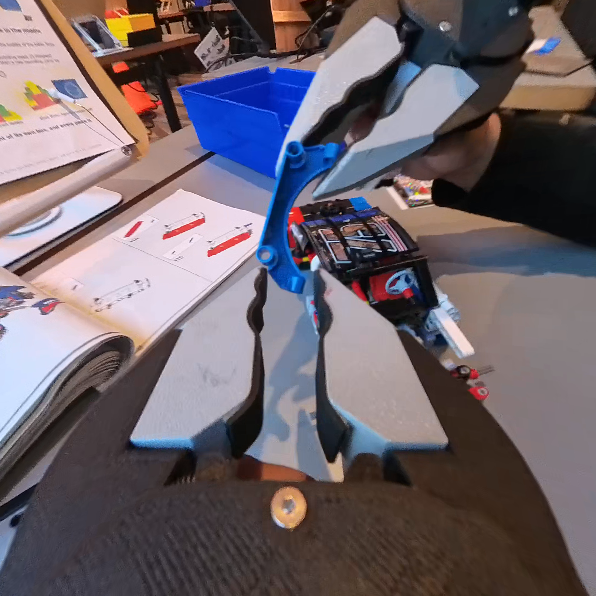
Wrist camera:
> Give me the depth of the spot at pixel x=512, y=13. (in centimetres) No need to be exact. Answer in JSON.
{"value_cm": 16}
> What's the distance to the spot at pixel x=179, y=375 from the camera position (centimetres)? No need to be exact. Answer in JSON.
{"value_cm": 8}
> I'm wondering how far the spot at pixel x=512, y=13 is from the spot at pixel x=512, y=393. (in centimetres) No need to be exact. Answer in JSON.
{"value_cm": 23}
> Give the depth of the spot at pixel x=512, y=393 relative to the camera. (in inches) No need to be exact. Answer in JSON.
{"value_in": 8}
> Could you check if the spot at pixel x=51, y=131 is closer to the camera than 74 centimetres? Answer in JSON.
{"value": true}
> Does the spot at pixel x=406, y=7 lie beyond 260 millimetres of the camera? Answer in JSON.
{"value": false}
